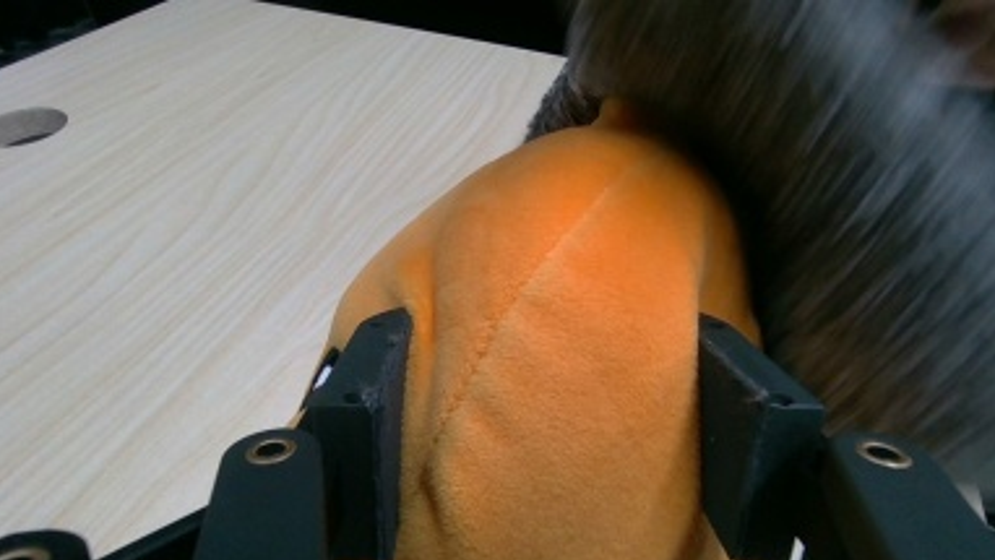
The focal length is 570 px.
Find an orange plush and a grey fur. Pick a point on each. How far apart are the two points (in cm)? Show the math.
Orange plush: at (556, 269), depth ≈ 8.2 cm
Grey fur: at (881, 170), depth ≈ 10.3 cm
Offset across the image ≈ 6.6 cm
Depth offset = 10.3 − 8.2 = 2.1 cm
Distance = √(offset across the image² + depth offset²) = √(6.6² + 2.1²) = 6.9 cm
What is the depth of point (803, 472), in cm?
7.1
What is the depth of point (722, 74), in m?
0.110
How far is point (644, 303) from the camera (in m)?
0.083
